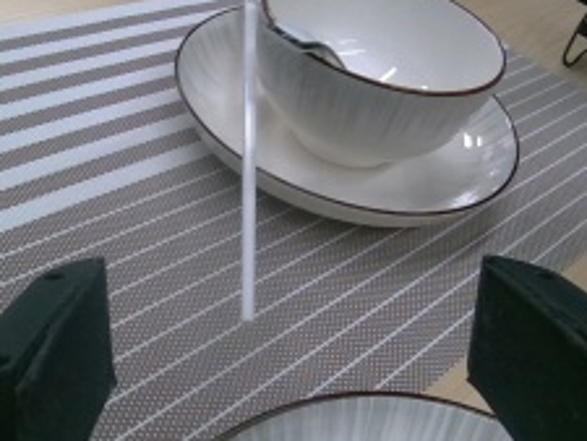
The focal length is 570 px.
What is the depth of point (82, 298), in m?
0.079
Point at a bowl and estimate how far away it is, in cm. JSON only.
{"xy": [374, 113], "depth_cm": 22.7}
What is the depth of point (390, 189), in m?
0.281
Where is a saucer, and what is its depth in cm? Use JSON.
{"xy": [405, 194], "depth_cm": 28.0}
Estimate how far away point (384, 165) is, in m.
0.293
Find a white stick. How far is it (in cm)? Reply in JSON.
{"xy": [251, 197], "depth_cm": 21.9}
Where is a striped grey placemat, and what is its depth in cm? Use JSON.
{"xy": [11, 157], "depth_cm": 25.9}
